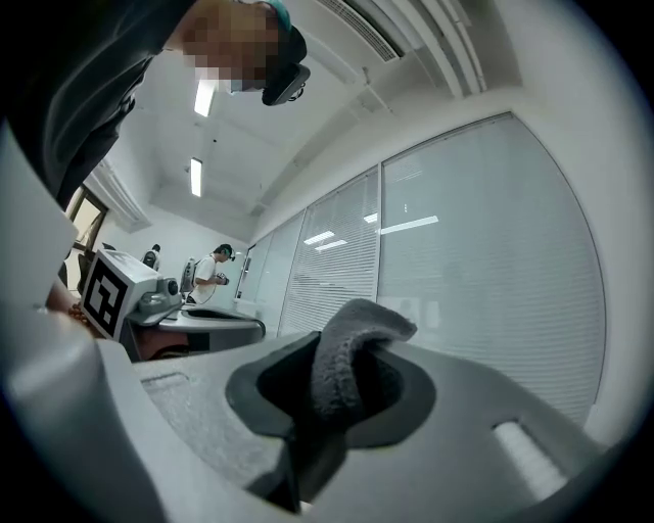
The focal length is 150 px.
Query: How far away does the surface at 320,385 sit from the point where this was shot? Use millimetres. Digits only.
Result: 73
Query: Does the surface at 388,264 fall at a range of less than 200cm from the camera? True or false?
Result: true
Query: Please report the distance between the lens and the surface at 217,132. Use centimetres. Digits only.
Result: 189.1
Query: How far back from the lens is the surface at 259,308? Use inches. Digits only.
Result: 83.3
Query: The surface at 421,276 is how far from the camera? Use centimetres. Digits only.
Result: 70.1
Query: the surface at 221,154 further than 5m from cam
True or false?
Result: false
